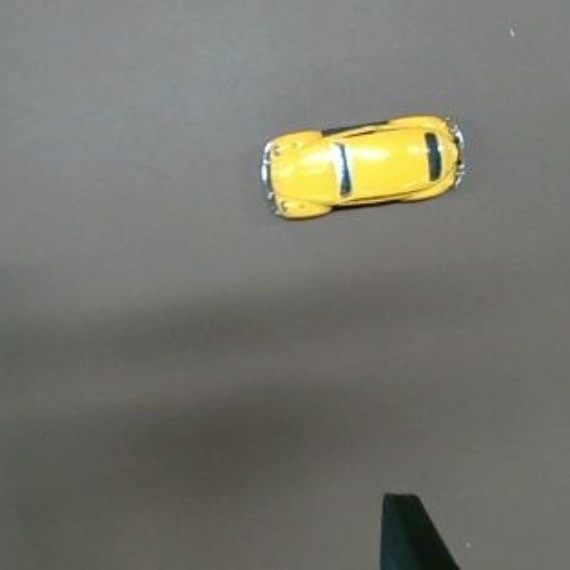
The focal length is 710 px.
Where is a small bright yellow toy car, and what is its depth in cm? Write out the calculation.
Pixel: (403, 158)
Opposite edges: (262, 180), (461, 152)
Span in pixels = sqrt((461 - 262)^2 + (180 - 152)^2) = 201 px
Actual span ≈ 11.3 cm
Depth = focal length * actual span / span in pixels = 710 * 11.3 / 201 = 39.9 cm
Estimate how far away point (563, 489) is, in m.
0.431
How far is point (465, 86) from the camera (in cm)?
40.8
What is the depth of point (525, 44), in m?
0.405
